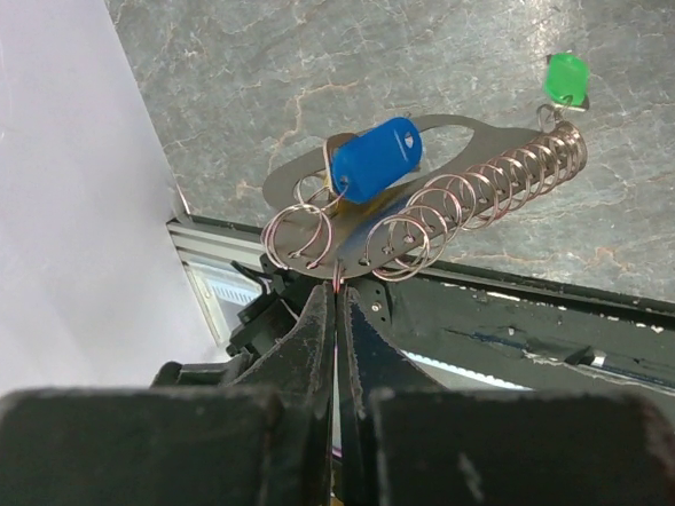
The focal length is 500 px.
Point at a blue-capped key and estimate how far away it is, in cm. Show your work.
Location: (374, 160)
Endpoints: (362, 135), (389, 186)
Apparent size = sqrt((389 - 362)^2 + (186 - 135)^2) = 58 px
True size ≈ 2.2 cm
Depth = focal length * true size / apparent size = 500 * 2.2 / 58 = 19.0 cm
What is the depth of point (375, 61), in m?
0.429
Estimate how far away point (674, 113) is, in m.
0.321
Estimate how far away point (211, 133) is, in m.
0.611
